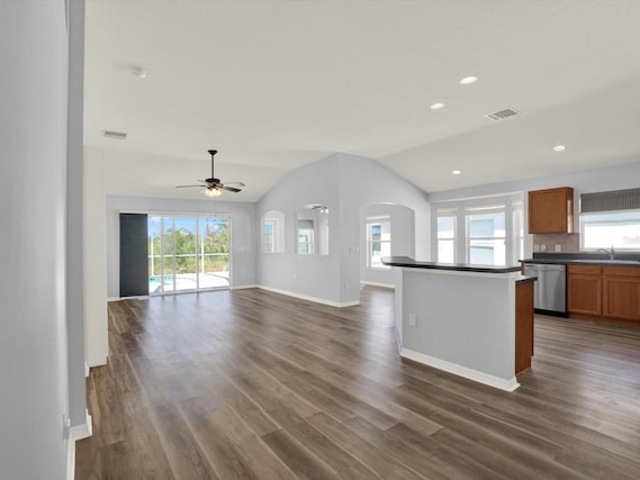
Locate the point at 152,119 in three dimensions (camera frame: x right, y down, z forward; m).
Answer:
(-2.34, -1.68, 4.67)

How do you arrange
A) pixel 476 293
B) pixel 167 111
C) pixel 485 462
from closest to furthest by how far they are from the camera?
pixel 485 462, pixel 476 293, pixel 167 111

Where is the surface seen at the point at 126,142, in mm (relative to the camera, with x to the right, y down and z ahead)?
(-3318, -1677, 5719)

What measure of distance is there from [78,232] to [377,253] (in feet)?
28.5

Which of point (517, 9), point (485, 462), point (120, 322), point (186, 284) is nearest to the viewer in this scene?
point (485, 462)

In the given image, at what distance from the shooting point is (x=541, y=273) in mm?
6263

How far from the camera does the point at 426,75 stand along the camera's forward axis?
12.1ft

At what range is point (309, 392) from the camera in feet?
9.79

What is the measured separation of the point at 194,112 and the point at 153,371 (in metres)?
3.22

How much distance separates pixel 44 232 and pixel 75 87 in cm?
182

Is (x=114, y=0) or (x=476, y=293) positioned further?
(x=476, y=293)

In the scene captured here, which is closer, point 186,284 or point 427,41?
point 427,41

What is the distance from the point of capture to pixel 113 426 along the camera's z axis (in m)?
2.41

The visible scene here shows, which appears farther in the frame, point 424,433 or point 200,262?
point 200,262

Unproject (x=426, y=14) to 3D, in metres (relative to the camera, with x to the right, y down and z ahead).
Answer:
(0.82, -1.74, 2.67)

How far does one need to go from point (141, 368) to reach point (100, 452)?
149 cm

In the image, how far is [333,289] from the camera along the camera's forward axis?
6885 millimetres

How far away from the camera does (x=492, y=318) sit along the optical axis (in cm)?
321

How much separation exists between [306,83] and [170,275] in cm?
658

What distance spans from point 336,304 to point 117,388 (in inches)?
170

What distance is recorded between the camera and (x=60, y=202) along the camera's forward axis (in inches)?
60.9

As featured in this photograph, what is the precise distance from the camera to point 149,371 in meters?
3.44

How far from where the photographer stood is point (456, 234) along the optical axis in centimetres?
875
